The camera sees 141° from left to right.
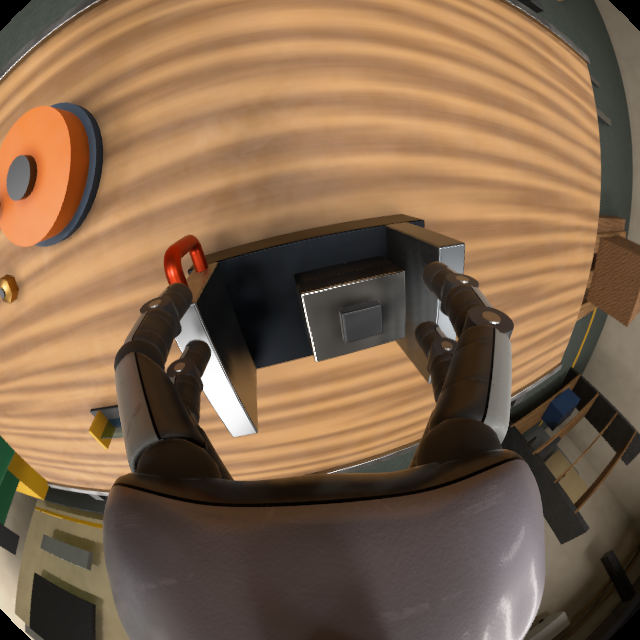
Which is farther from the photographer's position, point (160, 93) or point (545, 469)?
point (545, 469)

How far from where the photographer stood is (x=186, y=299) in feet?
0.382

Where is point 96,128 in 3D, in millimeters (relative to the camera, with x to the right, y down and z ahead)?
(-241, -207, 149)

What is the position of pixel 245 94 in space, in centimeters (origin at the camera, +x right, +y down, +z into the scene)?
(-7.5, -22.8, 18.5)

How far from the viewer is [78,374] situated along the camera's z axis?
28.6cm

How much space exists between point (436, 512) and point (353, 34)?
371 mm

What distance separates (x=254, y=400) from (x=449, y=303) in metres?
0.194

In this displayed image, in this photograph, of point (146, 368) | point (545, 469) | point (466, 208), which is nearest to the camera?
point (146, 368)

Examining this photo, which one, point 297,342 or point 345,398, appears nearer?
point 297,342

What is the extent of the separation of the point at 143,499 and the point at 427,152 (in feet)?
1.161

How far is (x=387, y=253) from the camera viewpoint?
24.7 centimetres

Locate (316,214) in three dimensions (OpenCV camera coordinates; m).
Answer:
(-0.004, -0.114, 0.265)

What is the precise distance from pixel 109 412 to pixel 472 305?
50.8cm

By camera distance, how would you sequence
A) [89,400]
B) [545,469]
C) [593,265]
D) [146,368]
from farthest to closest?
[545,469] → [593,265] → [89,400] → [146,368]

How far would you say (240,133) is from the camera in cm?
20.6

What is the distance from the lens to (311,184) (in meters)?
0.248

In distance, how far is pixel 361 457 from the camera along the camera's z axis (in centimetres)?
52.1

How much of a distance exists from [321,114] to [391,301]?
0.207 metres

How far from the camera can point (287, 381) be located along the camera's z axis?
14.45 inches

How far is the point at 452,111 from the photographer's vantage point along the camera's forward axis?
0.222m

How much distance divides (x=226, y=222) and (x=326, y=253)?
11.3 centimetres

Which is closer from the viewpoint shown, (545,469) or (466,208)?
(466,208)

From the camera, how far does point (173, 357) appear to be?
0.310 meters
